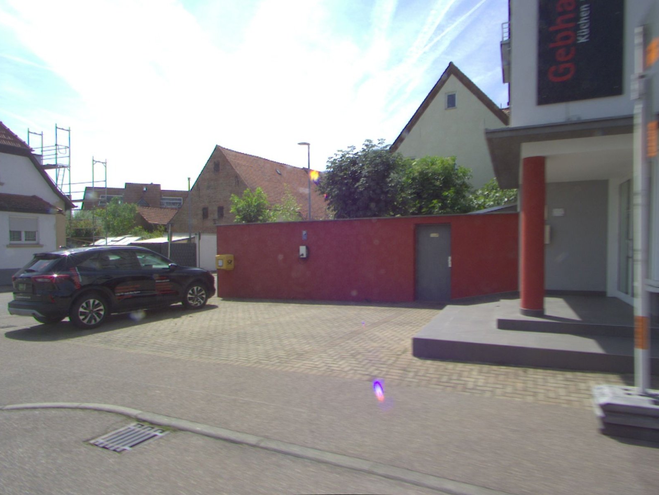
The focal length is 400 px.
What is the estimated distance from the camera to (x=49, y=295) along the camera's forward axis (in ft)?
25.8

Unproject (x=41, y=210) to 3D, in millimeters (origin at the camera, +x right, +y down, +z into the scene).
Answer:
(-14119, -1708, 20330)

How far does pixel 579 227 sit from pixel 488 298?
2355mm

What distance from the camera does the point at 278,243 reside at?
1249 centimetres

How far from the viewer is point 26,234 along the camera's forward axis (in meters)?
19.9

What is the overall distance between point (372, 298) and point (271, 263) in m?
3.63

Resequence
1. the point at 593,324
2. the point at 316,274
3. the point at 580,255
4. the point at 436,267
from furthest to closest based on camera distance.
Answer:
the point at 316,274, the point at 436,267, the point at 580,255, the point at 593,324

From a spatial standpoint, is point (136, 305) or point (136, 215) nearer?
point (136, 305)

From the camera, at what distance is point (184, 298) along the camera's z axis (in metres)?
10.5

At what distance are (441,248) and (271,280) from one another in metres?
5.43

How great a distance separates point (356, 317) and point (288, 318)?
4.83ft

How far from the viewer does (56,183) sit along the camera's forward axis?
21628mm

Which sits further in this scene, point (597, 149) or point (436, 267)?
point (436, 267)

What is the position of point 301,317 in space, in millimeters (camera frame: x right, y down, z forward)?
(-600, 1474, 8866)

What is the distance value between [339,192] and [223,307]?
217 inches

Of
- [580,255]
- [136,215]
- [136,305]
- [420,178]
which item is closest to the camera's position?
[580,255]

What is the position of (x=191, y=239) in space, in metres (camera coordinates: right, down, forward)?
(-9.41, -0.49, 28.00)

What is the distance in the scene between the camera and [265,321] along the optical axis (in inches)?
336

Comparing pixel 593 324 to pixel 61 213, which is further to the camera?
pixel 61 213

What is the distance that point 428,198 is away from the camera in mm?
16744

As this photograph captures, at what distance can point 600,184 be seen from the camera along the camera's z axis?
799 centimetres

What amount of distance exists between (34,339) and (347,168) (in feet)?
32.5

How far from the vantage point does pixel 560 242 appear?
27.2ft
